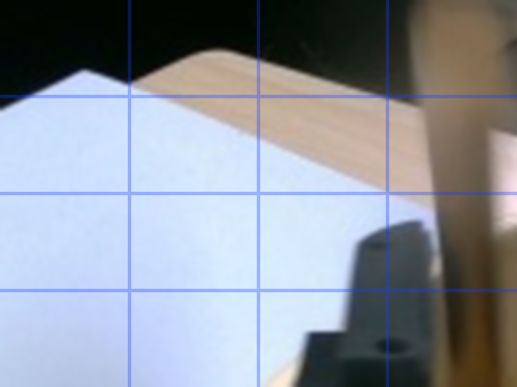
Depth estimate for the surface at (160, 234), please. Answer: 38.9 cm
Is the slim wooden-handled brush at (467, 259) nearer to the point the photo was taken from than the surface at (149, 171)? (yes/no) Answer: Yes
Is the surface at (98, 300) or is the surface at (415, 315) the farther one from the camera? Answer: The surface at (98, 300)
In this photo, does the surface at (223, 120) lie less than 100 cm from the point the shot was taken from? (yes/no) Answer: Yes
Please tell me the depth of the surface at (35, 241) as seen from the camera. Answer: 41.1 cm
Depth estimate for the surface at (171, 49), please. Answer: 108.4 cm
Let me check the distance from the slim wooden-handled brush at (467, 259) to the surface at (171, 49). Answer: 102.3 cm
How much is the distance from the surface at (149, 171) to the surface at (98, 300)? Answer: 10.6 cm
